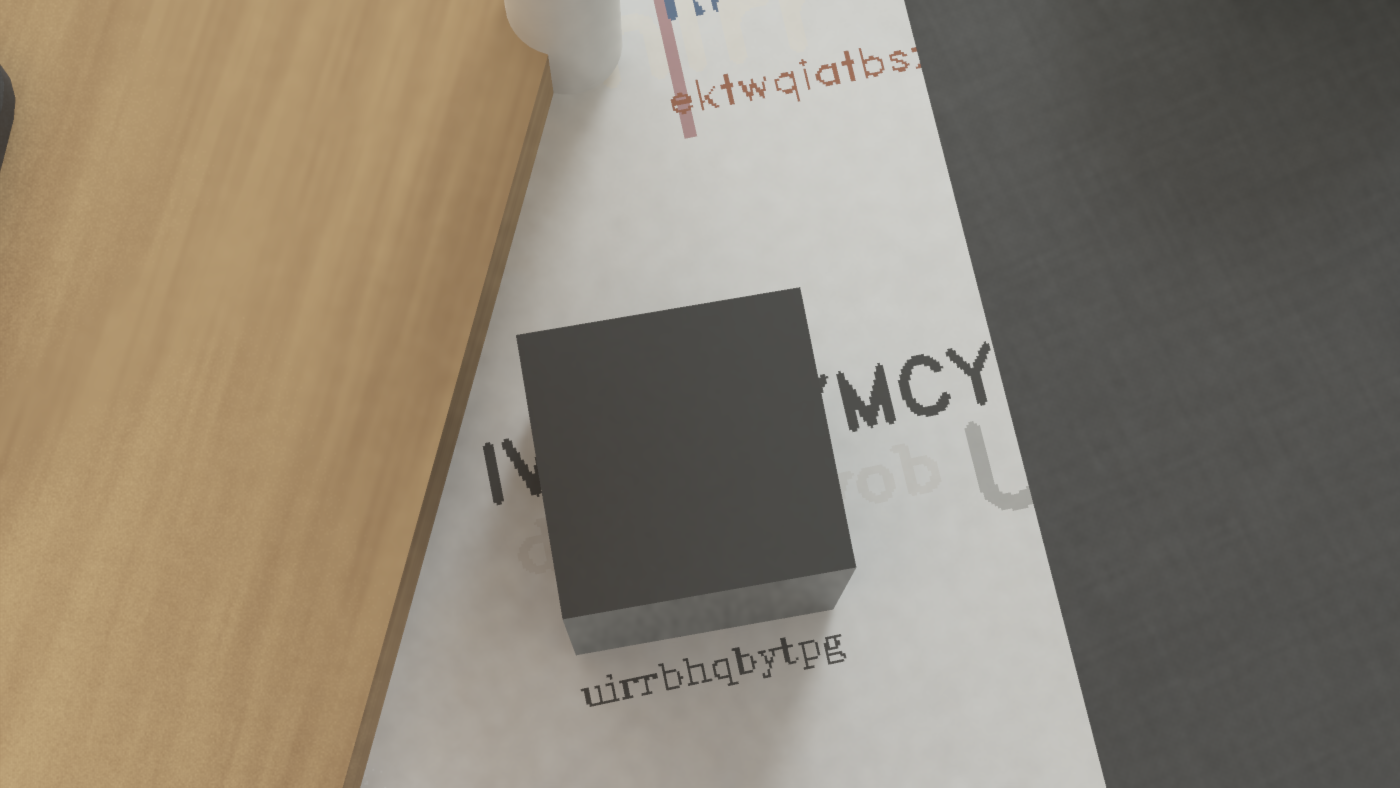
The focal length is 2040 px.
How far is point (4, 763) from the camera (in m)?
0.26
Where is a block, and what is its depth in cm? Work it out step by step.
Position in the image: (686, 470)
Opposite edges: (542, 495), (831, 446)
Apparent span = sqrt((831 - 542)^2 + (495 - 446)^2) = 293 px
True span ≈ 3.6 cm
Depth = focal length * true span / apparent span = 2040 * 3.6 / 293 = 25.1 cm
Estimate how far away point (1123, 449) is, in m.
0.29
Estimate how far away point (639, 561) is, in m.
0.25
